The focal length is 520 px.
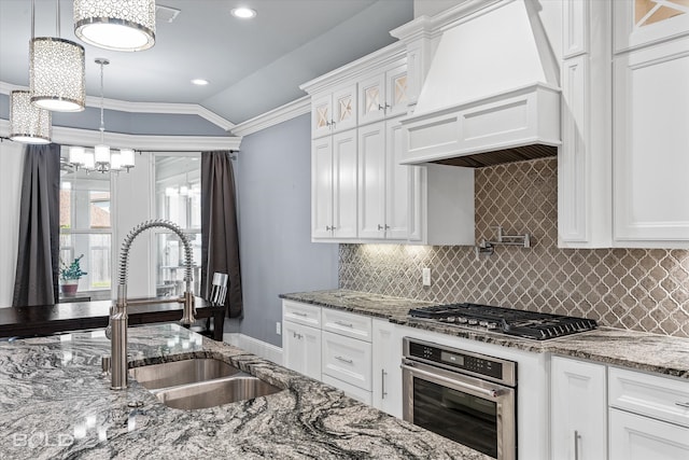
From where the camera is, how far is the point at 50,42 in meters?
2.19

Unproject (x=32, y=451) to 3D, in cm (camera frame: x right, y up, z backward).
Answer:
(-69, -49, -115)

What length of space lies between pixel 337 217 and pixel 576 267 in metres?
1.81

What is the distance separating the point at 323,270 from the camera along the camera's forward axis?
479 centimetres

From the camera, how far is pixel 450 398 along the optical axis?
2658 mm

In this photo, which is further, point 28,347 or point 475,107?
point 475,107

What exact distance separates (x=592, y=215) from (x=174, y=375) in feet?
6.39

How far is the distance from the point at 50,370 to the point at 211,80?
153 inches

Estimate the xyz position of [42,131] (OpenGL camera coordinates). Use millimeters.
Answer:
(-1703, 552, -2924)

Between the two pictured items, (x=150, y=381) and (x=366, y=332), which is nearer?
(x=150, y=381)

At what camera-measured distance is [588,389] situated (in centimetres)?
212

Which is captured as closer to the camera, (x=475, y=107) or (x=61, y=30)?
(x=475, y=107)

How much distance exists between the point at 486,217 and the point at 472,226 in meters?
0.12

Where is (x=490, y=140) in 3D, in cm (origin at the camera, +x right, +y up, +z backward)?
(74, 45, -262)

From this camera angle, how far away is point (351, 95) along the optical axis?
382 centimetres

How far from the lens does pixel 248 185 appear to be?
616cm

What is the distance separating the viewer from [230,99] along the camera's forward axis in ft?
18.5

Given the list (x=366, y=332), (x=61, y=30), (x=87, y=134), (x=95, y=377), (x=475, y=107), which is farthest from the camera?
(x=87, y=134)

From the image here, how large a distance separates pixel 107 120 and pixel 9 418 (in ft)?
17.4

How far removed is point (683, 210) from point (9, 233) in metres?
5.78

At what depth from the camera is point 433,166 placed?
3227 mm

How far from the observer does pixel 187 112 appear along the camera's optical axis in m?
6.25

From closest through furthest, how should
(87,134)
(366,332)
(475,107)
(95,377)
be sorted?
1. (95,377)
2. (475,107)
3. (366,332)
4. (87,134)
